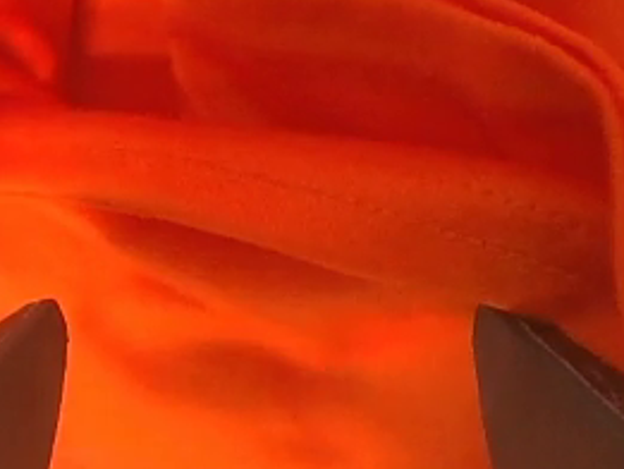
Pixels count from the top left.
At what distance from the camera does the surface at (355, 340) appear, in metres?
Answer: Close to 0.158 m.
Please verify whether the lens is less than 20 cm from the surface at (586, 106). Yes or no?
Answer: yes
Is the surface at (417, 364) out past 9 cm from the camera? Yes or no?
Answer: yes
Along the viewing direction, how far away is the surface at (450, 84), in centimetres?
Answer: Approximately 13.9 cm.
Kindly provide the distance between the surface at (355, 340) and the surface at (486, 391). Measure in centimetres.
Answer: They're about 2.4 cm apart.
